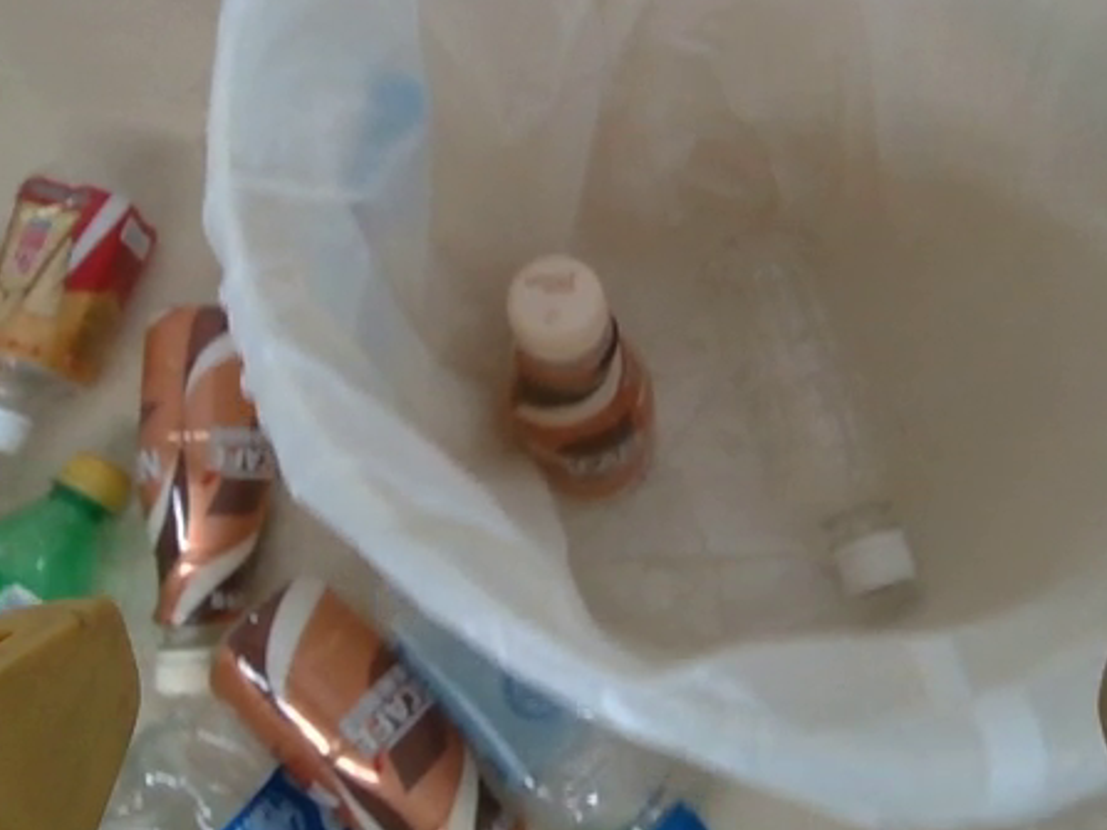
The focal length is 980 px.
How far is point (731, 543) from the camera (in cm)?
43.5
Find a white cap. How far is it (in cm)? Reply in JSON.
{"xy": [558, 315], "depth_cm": 31.1}
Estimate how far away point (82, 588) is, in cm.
42.0
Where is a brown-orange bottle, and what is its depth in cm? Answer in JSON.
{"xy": [580, 400], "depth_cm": 34.8}
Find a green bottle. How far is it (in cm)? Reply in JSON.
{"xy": [35, 556], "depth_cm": 40.6}
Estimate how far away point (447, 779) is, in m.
0.370
